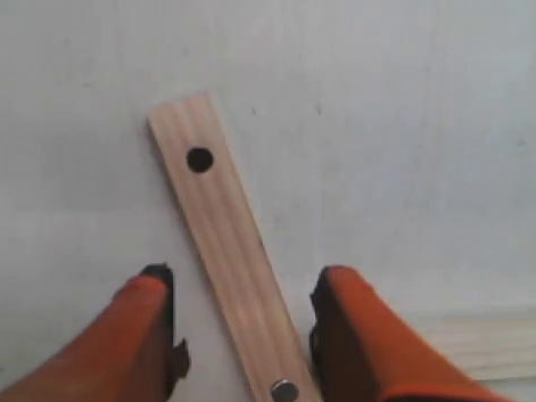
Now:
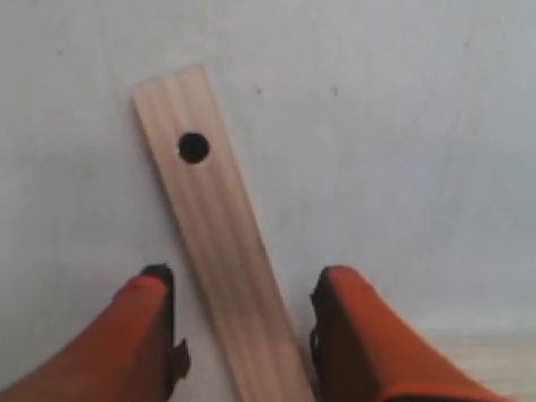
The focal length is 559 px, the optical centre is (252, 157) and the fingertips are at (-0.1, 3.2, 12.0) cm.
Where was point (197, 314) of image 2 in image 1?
[205, 303]
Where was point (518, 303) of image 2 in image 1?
[486, 285]
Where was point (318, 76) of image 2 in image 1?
[303, 98]
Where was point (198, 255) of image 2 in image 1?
[205, 251]
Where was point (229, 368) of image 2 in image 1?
[234, 348]
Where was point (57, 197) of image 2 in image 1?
[82, 206]
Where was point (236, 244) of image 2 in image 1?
[238, 241]
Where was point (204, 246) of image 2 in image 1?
[210, 244]
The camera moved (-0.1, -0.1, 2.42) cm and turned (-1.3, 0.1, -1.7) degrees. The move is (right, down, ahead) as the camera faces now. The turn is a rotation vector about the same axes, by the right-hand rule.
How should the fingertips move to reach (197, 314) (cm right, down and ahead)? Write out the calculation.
Same point in image 1: (205, 303)
Lens distortion: small
Corrected for the turn = (205, 303) rotated by (1.3, -0.1, 1.7) degrees = (200, 288)
Parallax in y = 288 - 314 = -26 px
Pixels from centre = 288 - 157 = 131 px
Depth = (focal length · move down - pixels from centre · move ahead) / parallax = (559 · (-0.1) - 131 · 2.42) / (-26) = (-55.9 - 317.02) / (-26) = -372.92 / (-26) = 14.3 cm
Right of the camera = (x - centre x) · depth / focal length = (197 - 252) · 14.3 / 559 = -1.4 cm
Down from the camera = (y - centre y) · depth / focal length = (314 - 157) · 14.3 / 559 = 4.0 cm
Offset = (right, down, depth) - fingertips = (-1.4, 4.0, 14.3) - (-0.1, 3.2, 12.0) = (-1.3, 0.8, 2.3) cm
Between the fingers? no
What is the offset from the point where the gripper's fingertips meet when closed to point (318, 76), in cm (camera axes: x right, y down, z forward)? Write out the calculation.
Same point in image 1: (303, 98)
Lens distortion: small
Corrected for the turn = (303, 98) rotated by (1.3, -0.1, 1.7) degrees = (304, 87)
Parallax in x = 304 - 318 = -14 px
Pixels from centre = 304 - 252 = 52 px
Depth = (focal length · move right - pixels from centre · move ahead) / parallax = (559 · (-0.1) - 52 · 2.42) / (-14) = (-55.9 - 125.84) / (-14) = -181.74 / (-14) = 13.0 cm
Right of the camera = (x - centre x) · depth / focal length = (318 - 252) · 13.0 / 559 = 1.5 cm
Down from the camera = (y - centre y) · depth / focal length = (76 - 157) · 13.0 / 559 = -1.9 cm
Offset = (right, down, depth) - fingertips = (1.5, -1.9, 13.0) - (-0.1, 3.2, 12.0) = (1.6, -5.1, 1.0) cm
Between the fingers? no
